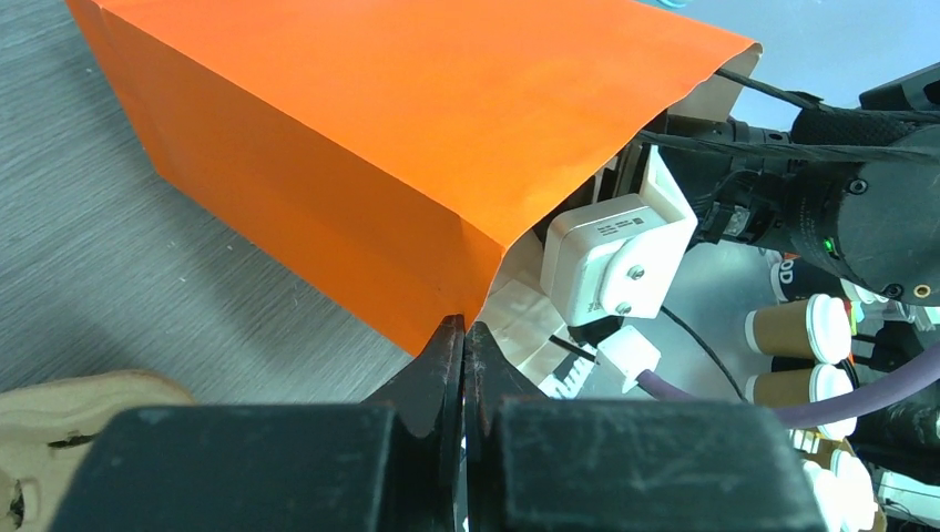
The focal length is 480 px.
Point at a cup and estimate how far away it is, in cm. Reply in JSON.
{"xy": [800, 329], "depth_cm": 61.2}
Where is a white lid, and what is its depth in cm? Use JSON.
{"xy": [827, 316], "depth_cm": 60.9}
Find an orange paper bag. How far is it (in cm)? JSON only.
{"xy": [380, 128], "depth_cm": 14.1}
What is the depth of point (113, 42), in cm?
19.4
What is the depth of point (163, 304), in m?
0.291
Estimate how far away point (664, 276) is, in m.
0.179
